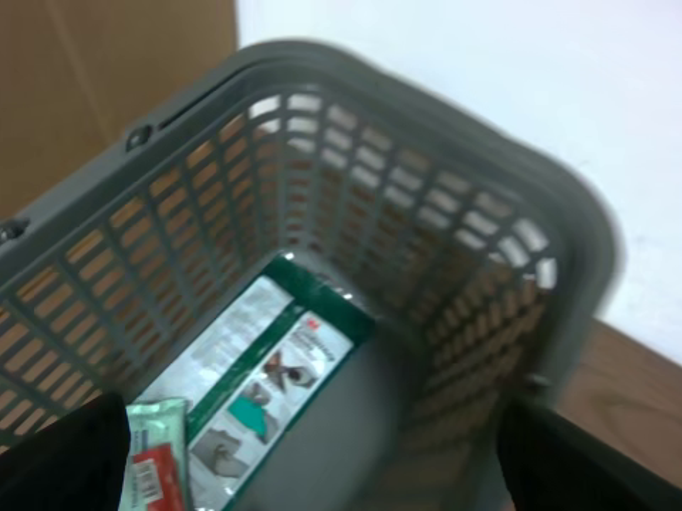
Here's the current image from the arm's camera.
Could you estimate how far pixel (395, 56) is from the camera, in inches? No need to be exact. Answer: Approximately 20 inches
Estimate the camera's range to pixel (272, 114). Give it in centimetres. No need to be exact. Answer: Approximately 40 centimetres
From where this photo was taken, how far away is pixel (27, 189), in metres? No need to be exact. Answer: Approximately 0.46 metres
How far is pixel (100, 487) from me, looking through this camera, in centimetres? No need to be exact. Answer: Approximately 8 centimetres
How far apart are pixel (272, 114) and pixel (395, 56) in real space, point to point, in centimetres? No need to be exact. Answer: Approximately 18 centimetres
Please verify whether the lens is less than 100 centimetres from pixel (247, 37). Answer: Yep
